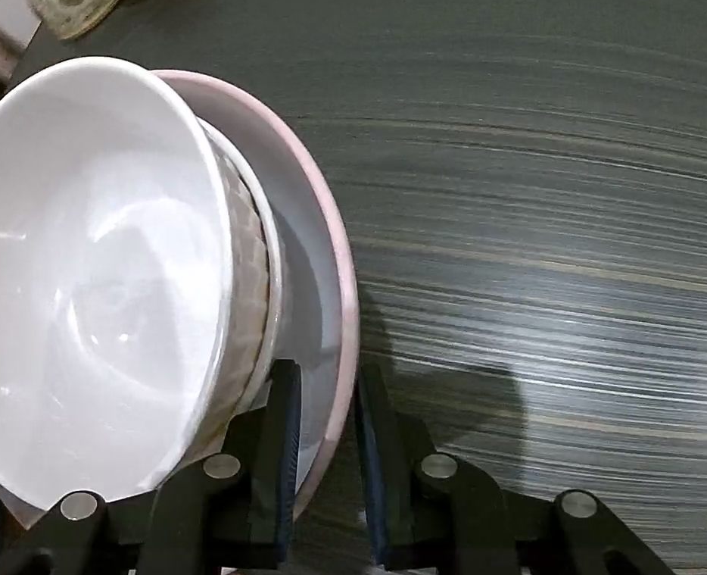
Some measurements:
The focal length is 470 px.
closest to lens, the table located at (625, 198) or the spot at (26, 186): the spot at (26, 186)
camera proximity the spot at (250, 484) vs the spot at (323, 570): the spot at (250, 484)
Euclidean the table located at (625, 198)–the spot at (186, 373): 238 millimetres
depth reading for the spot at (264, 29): 328 millimetres
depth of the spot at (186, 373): 141 millimetres
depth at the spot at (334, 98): 292 millimetres
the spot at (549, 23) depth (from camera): 264 millimetres
